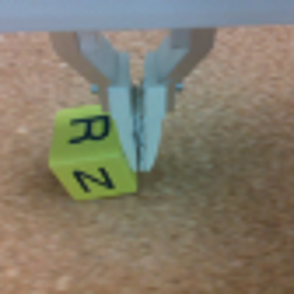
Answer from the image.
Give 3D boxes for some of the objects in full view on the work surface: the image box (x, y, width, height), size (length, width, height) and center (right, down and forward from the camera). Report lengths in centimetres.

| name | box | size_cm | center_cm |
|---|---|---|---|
| yellow-green letter cube | [49, 105, 87, 95] | [3.7, 3.3, 4.0] | [-2.5, 0.4, 18.7] |

